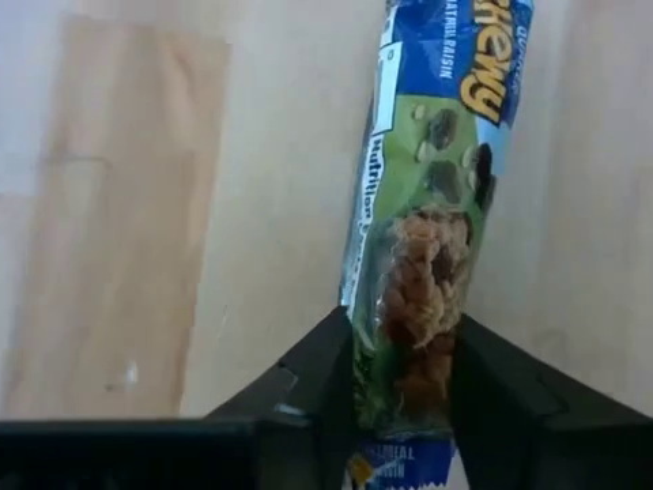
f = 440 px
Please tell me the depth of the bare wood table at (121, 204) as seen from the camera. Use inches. 4.7in
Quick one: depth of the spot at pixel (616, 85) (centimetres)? 12.5cm
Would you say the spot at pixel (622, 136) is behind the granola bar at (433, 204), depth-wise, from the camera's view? yep
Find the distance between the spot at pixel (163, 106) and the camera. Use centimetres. 12.1cm
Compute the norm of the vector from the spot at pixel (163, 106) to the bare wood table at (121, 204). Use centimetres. 2.8cm
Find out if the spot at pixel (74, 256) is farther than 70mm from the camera yep
